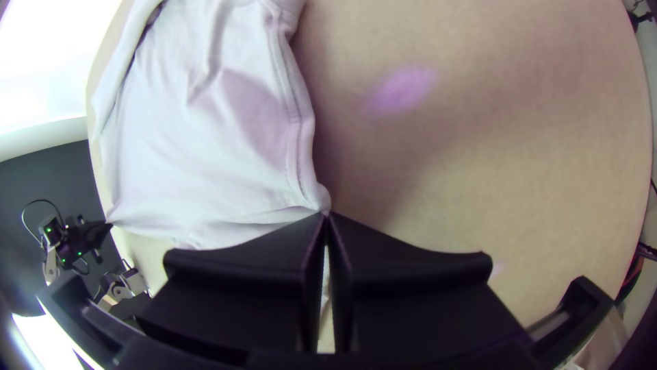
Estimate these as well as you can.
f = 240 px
<question>Camera-to-spot at (451,239) range in cm? Just the number.</question>
<answer>12.4</answer>
<question>Which object lies further away from the lens, the spot at (208,318) or the spot at (469,23)?</question>
<answer>spot at (469,23)</answer>
<question>Estimate the camera's range to the spot at (479,36). I need it in cm. Just the number.</question>
<answer>9.7</answer>
<question>Which object lies further away from the lens, the spot at (473,189) or the spot at (155,142)?</question>
<answer>spot at (155,142)</answer>
